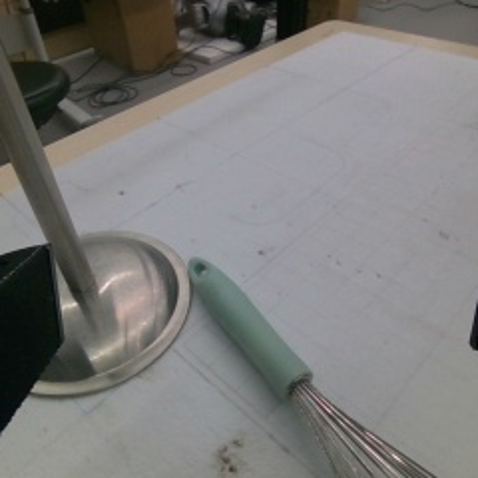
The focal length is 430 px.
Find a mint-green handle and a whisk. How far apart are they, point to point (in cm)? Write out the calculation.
Mint-green handle: at (283, 369), depth ≈ 23.9 cm
Whisk: at (345, 433), depth ≈ 22.7 cm
Offset in the image plane ≈ 4.3 cm
Depth offset = 23.9 - 22.7 = 1.2 cm
Distance = sqrt(offset in the image plane^2 + depth offset^2) = sqrt(4.3^2 + 1.2^2) = 4.5 cm
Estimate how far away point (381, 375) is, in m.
0.257
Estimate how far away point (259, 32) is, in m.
2.383
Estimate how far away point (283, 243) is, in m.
0.347
